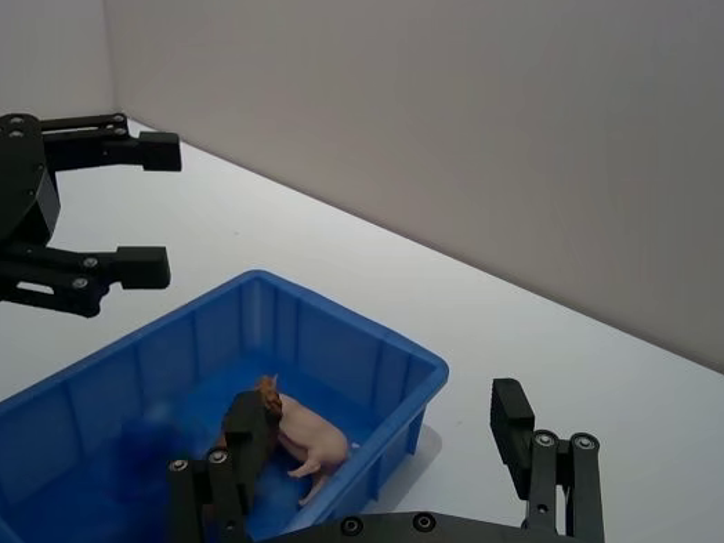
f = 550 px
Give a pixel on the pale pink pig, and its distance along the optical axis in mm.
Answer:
x=312, y=442, 345 millimeters
